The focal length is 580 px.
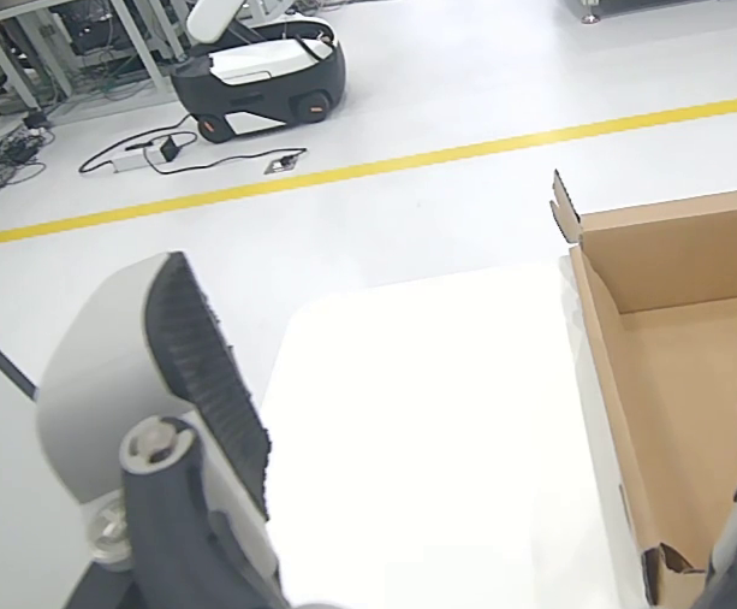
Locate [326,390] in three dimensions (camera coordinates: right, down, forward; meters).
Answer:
(-0.029, 0.062, 0.433)

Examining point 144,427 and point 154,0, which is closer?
point 144,427

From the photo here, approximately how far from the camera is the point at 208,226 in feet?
7.066

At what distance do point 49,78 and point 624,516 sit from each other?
4.425 metres

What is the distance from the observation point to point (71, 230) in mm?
2428

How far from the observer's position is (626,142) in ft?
5.868

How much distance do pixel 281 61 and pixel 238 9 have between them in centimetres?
29.6

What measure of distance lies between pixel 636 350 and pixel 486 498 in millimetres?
139

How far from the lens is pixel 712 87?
189.1 centimetres

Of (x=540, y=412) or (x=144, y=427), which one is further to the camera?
(x=540, y=412)

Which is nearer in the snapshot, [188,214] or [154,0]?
[188,214]

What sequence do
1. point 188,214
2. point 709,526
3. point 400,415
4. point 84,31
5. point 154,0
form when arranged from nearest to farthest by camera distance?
1. point 709,526
2. point 400,415
3. point 188,214
4. point 154,0
5. point 84,31

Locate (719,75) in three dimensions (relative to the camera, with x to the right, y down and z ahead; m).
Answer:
(1.318, -0.875, 1.936)

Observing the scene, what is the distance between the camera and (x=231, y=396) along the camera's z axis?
0.342 ft

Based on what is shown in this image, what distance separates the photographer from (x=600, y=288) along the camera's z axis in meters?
0.363

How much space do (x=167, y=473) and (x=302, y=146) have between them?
2.468m

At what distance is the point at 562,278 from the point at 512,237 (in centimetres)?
121.1

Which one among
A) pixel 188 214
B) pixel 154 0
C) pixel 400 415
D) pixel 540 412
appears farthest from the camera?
pixel 154 0

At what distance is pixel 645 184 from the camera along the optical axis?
160.7 cm

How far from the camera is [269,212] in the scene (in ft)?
6.928

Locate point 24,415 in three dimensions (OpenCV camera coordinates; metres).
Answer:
(-0.313, 0.101, 0.587)

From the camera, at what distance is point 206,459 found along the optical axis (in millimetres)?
86

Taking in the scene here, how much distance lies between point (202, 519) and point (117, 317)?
0.105ft
